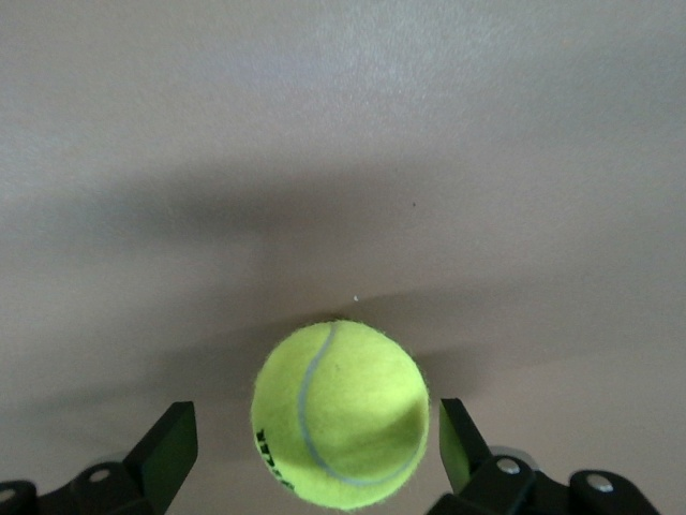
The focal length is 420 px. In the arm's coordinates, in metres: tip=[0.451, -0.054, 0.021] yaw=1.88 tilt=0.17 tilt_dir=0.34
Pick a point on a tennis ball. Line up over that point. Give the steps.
Tennis ball: pixel (341, 413)
Going straight down, the gripper lands at: (318, 410)
Offset right in the picture: about 0.009 m
Offset up in the picture: about 0.016 m
Picture right, in the arm's axes = (cos(yaw), sin(yaw)) = (cos(1.88), sin(1.88)) = (-0.304, 0.953)
Picture up, in the arm's axes = (-sin(yaw), cos(yaw)) = (-0.953, -0.304)
Move = offset right * picture right + offset up * picture up = 0.009 * (-0.304, 0.953) + 0.016 * (-0.953, -0.304) = (-0.018, 0.004) m
New position = tip + move = (0.451, -0.054) + (-0.018, 0.004) = (0.433, -0.050) m
Distance to move = sqrt((-0.018)^2 + 0.004^2) = 0.018 m
Lined up before the move (within 0.02 m)? 0.018 < 0.02, so yes
